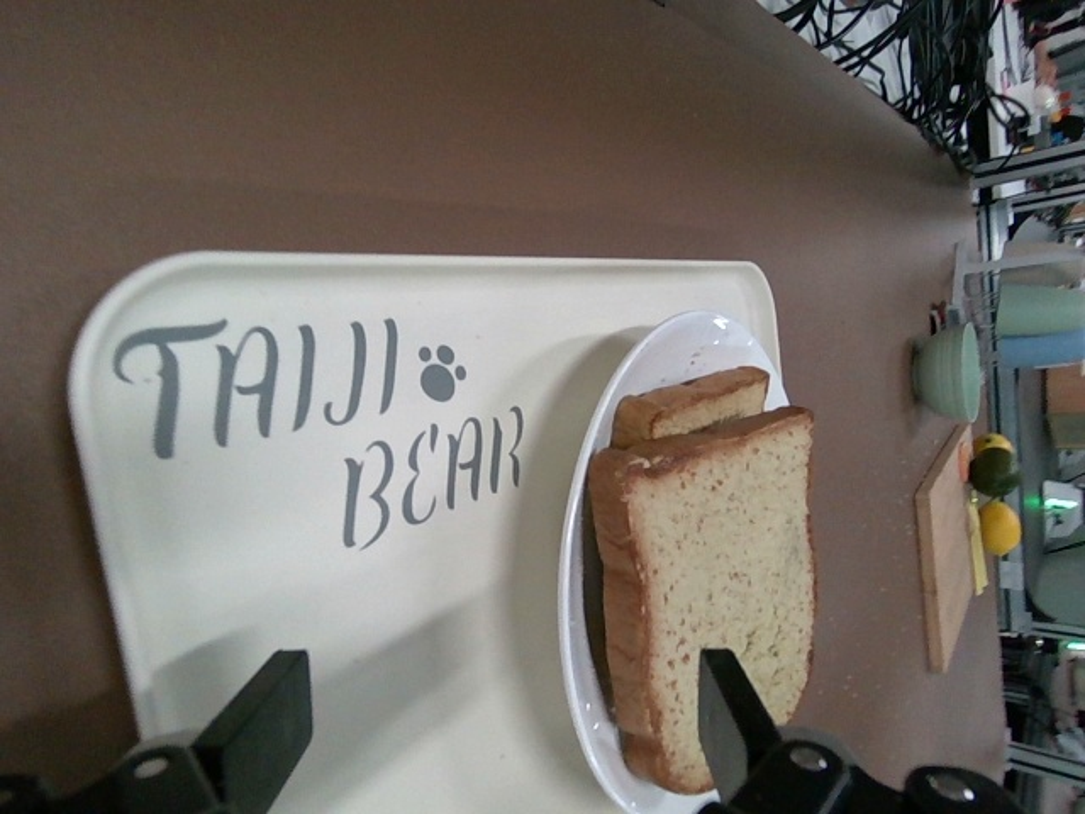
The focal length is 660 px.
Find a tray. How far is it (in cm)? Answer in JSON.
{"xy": [329, 441], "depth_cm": 18.8}
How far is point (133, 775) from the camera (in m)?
0.101
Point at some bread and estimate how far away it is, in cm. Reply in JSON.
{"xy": [702, 512], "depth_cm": 24.4}
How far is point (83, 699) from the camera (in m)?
0.142
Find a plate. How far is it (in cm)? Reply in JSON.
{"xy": [699, 343], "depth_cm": 30.5}
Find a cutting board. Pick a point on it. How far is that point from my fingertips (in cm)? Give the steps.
Where the fingertips would meet: at (506, 663), depth ≈ 16.4 cm
Cutting board: at (943, 492), depth ≈ 82.9 cm
Forward = object depth − fingertip depth = 82.9 − 16.4 = 66.5 cm
Right of the fingertips ≈ 51.3 cm
Down from the fingertips ≈ 3.7 cm
Total distance = √(forward² + right² + down²) = √(66.5² + 51.3² + 3.7²) = 84.1 cm
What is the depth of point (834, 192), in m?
0.567
